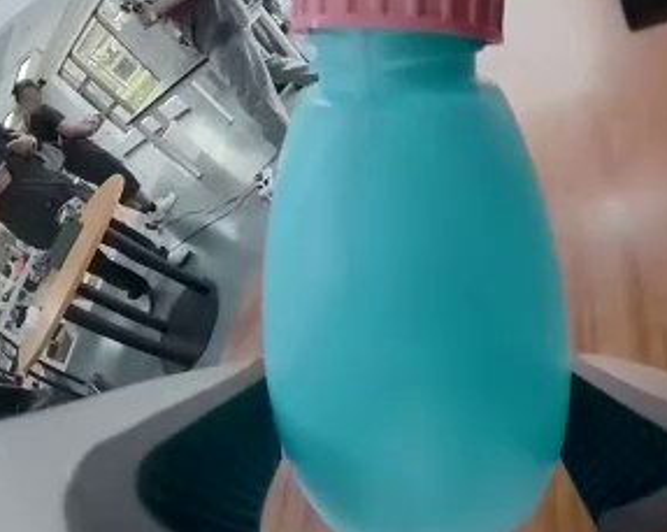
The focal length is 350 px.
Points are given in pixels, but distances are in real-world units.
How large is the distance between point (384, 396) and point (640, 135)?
1.066 feet

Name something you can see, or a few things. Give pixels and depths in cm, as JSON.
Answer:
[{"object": "spray bottle", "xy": [414, 303], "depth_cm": 7.3}]

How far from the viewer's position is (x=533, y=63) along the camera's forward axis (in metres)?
0.336

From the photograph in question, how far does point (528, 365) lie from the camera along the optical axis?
0.255ft

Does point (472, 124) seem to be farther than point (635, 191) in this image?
No

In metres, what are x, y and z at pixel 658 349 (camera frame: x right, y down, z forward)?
(0.202, 0.067, 0.168)

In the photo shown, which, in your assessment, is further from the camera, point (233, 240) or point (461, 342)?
point (233, 240)

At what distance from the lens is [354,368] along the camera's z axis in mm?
82

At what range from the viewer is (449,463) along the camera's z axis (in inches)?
3.22

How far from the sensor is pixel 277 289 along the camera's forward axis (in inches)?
3.56

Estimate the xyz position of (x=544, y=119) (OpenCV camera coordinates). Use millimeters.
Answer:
(216, -148, 296)

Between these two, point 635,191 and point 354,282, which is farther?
point 635,191

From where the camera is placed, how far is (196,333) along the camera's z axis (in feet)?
6.181

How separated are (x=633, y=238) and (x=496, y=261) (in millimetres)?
229

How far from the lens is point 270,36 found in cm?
238.0

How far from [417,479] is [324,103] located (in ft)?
0.313

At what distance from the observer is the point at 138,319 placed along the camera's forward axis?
1975mm

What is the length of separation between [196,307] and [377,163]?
2.097 meters
